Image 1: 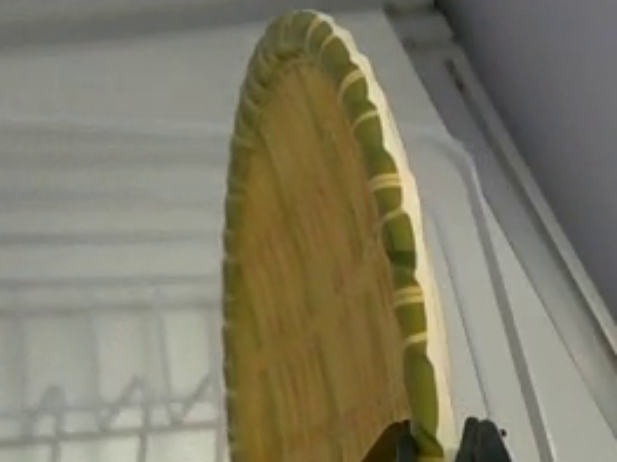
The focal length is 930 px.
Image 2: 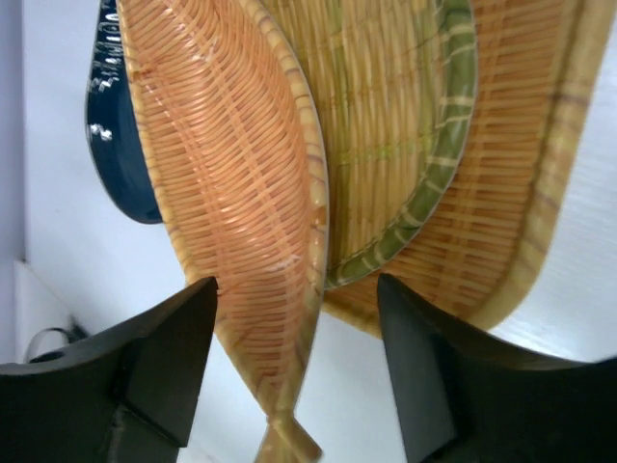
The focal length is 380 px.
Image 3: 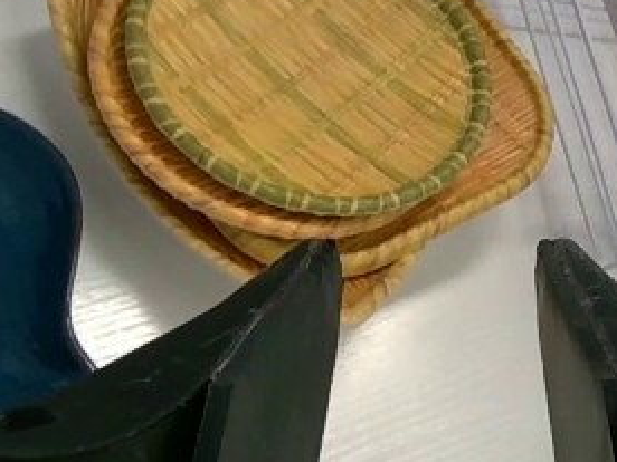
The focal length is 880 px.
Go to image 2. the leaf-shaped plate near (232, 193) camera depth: 8.2 inches
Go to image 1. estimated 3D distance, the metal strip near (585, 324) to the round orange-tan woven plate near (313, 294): 14.0 inches
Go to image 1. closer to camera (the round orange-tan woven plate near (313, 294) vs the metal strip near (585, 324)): the round orange-tan woven plate
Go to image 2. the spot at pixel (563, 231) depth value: 7.2 inches
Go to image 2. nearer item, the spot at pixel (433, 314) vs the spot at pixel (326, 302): the spot at pixel (433, 314)
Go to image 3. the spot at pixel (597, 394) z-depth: 3.1 inches
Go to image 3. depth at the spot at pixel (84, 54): 16.3 inches
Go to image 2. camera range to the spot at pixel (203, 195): 8.4 inches
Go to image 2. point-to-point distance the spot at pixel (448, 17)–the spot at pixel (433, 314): 4.2 inches
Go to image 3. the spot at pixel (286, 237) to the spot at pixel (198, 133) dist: 2.4 inches
